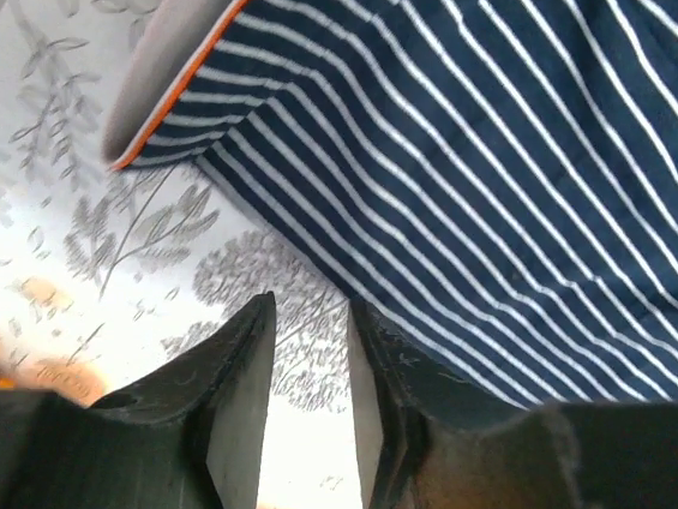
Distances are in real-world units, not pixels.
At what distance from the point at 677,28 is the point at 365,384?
99 millimetres

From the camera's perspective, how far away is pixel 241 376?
0.088m

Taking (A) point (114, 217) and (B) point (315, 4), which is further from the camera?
(A) point (114, 217)

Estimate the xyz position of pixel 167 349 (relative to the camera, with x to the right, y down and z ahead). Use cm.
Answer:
(-6.2, 3.4, 18.3)

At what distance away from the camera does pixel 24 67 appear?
121 millimetres

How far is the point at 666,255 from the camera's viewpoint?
0.144 meters

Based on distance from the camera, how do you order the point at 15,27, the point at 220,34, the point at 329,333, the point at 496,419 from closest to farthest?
1. the point at 496,419
2. the point at 220,34
3. the point at 15,27
4. the point at 329,333

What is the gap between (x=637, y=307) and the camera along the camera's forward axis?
0.511 ft

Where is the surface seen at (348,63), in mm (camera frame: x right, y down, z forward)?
(2, -43, 116)

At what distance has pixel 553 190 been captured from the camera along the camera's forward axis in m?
0.133

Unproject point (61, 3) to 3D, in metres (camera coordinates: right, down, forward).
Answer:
(-0.063, -0.057, 0.112)

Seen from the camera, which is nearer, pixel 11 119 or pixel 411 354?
pixel 411 354

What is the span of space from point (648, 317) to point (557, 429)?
148 mm

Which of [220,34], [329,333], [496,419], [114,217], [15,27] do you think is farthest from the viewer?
[329,333]

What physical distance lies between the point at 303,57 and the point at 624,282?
0.110 meters

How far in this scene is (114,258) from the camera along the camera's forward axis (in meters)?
0.158

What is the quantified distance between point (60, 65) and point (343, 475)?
195mm

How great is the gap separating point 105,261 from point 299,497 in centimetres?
15.3

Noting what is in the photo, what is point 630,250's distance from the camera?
0.143m

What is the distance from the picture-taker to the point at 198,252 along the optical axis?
155 mm

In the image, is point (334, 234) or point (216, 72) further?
point (334, 234)

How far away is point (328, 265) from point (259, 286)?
0.079 ft

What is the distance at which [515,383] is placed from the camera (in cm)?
18.0
